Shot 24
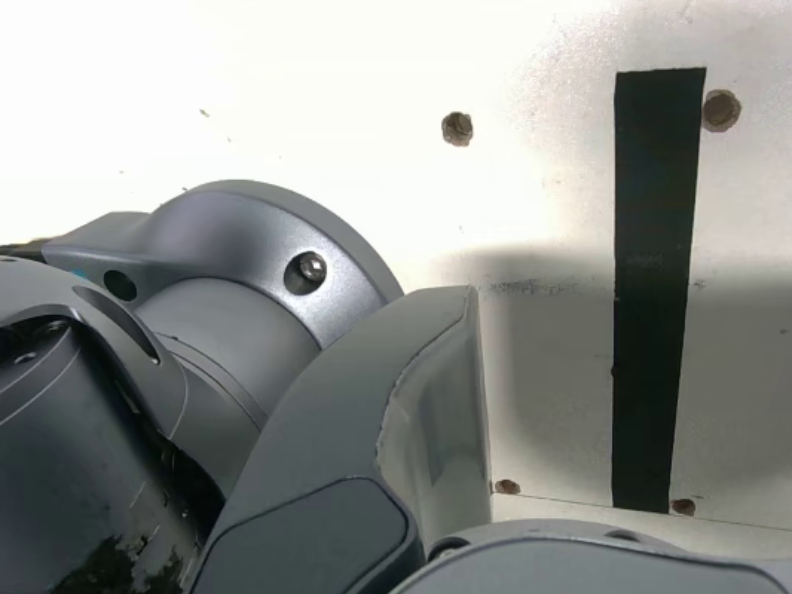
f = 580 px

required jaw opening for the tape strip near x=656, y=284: 20 mm
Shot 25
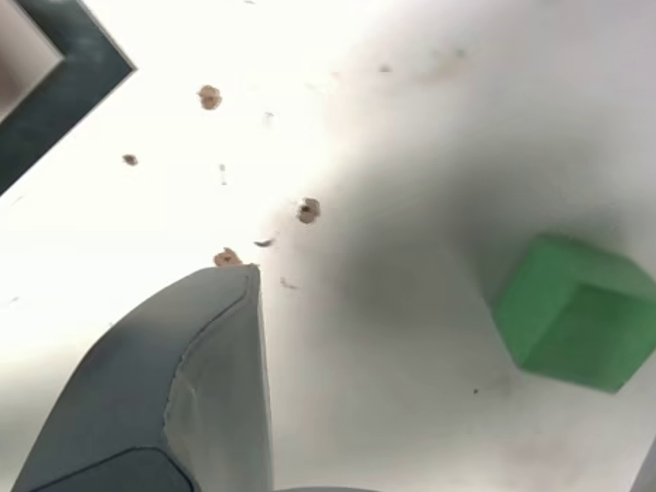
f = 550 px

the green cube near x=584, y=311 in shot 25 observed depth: 187 mm
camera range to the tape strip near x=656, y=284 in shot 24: 164 mm
